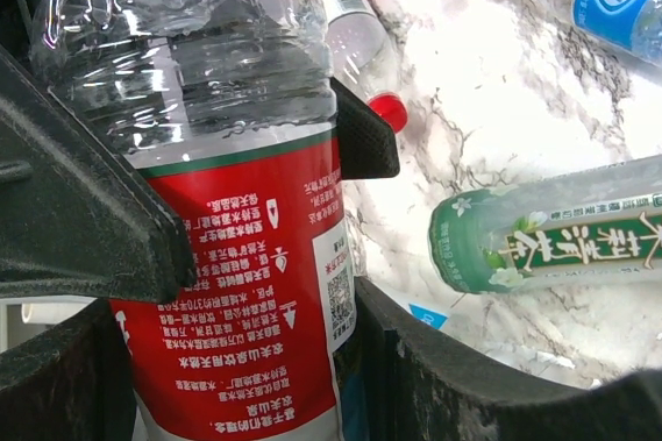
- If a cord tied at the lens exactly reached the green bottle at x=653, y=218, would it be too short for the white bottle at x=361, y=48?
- yes
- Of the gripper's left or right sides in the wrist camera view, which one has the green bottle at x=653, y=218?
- right
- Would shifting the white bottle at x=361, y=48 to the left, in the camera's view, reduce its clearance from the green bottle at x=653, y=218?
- no
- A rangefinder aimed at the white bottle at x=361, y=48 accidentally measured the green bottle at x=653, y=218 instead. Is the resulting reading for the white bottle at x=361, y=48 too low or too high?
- too low
